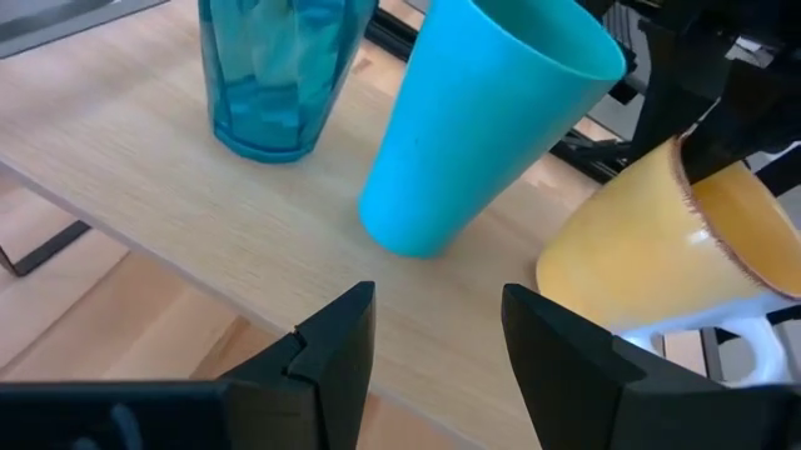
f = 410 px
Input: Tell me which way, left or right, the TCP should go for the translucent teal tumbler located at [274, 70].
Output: left
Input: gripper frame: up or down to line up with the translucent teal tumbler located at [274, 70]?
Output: up
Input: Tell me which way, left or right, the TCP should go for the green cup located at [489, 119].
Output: right
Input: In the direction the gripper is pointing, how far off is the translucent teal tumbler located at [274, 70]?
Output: roughly 10.1 cm
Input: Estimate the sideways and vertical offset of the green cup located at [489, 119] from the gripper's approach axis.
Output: right by 2.1 cm, up by 4.2 cm
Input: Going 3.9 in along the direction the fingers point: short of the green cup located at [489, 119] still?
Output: no
